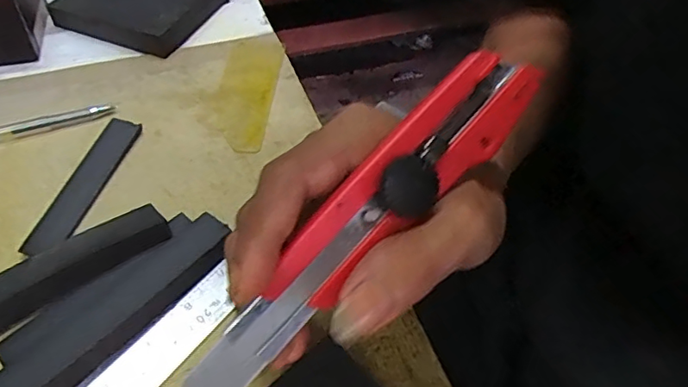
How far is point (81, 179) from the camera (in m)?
0.334
